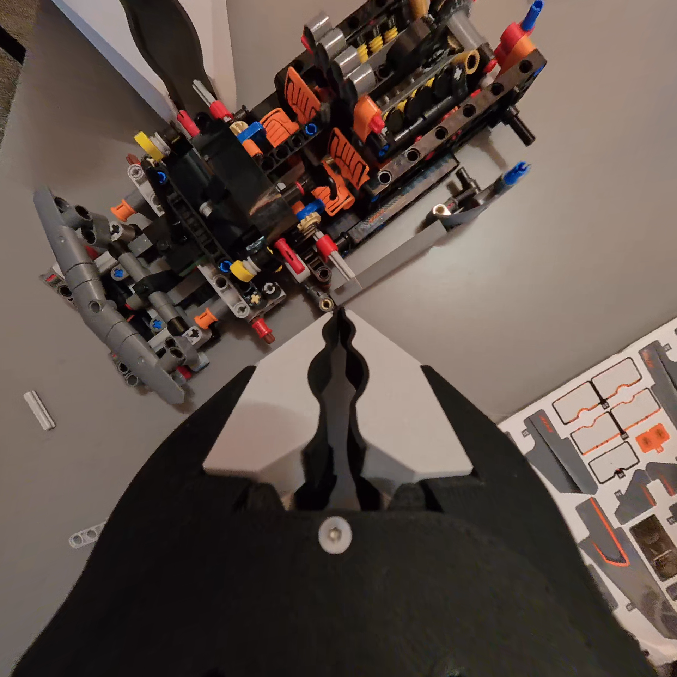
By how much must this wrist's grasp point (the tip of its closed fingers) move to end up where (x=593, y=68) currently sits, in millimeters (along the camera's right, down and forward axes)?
(137, -131, 1)

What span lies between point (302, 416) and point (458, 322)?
0.112 metres

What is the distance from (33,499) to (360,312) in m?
0.209

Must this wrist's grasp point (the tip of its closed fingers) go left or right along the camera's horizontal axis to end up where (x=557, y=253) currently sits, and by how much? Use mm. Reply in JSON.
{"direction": "right", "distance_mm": 118}

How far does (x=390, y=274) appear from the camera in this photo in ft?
0.510

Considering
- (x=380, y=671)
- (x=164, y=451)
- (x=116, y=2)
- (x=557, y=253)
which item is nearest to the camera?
(x=380, y=671)

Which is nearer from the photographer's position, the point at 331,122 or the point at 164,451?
the point at 164,451

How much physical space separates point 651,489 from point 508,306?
12.1 centimetres

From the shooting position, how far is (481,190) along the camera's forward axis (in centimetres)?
14.0

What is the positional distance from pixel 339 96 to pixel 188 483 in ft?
0.475

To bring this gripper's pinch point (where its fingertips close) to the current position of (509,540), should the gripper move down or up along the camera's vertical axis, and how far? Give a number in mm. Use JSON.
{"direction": "down", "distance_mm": 52}

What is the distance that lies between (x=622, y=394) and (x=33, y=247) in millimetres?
330

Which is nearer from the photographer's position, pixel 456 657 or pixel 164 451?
pixel 456 657

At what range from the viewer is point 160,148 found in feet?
0.394

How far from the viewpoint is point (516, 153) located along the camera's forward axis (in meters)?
0.154

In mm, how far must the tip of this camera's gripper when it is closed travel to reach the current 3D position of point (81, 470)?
168

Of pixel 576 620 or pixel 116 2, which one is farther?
pixel 116 2

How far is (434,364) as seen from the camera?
0.155 metres

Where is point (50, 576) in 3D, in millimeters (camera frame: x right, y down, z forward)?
(-159, 132, 157)

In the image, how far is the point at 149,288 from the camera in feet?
0.436

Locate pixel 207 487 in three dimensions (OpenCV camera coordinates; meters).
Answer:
(-0.028, 0.032, 0.060)

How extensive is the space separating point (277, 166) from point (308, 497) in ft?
0.540

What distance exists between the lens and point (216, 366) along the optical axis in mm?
157

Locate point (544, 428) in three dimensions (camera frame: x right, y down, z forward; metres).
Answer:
(0.109, 0.048, 0.150)

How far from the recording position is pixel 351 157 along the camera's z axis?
124 millimetres

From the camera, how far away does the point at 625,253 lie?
6.00 inches

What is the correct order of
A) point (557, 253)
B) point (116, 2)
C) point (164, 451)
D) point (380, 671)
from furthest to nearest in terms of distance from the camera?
1. point (557, 253)
2. point (116, 2)
3. point (164, 451)
4. point (380, 671)
